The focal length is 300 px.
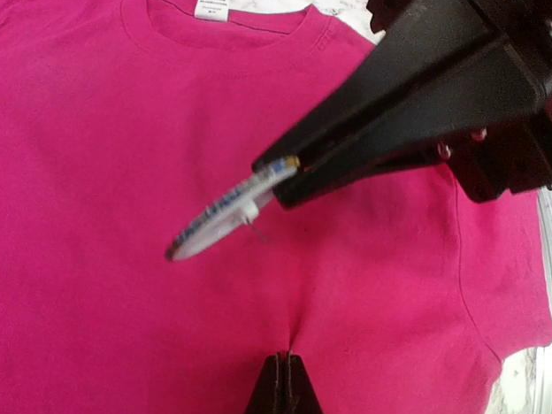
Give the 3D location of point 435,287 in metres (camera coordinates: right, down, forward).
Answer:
(0.088, 0.044, 0.144)

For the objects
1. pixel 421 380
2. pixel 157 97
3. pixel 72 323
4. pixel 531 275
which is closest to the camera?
pixel 72 323

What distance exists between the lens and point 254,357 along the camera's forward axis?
109mm

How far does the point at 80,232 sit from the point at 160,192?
0.133ft

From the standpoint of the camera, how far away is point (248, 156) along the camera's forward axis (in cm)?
14.6

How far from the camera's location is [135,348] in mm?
98

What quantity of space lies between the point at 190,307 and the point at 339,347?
0.213 feet

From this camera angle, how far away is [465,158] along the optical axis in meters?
0.106

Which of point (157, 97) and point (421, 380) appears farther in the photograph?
point (157, 97)

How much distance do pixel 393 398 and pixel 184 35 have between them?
0.790 feet

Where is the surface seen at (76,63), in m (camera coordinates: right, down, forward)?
(-0.125, -0.090, 0.143)

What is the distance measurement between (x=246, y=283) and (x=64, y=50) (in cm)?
18.8

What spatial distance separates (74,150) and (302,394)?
0.466ft

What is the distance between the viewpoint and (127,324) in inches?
3.97

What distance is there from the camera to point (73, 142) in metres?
0.124

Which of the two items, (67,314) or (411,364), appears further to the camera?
(411,364)

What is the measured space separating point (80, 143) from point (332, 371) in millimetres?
158

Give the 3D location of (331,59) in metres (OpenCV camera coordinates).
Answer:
(0.040, -0.108, 0.199)

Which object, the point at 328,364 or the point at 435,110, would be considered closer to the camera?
the point at 435,110

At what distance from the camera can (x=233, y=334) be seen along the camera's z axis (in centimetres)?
11.1

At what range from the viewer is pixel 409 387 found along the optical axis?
0.119 meters

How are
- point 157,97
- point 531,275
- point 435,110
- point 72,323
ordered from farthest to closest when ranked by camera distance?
1. point 531,275
2. point 157,97
3. point 72,323
4. point 435,110

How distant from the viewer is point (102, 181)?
121 mm
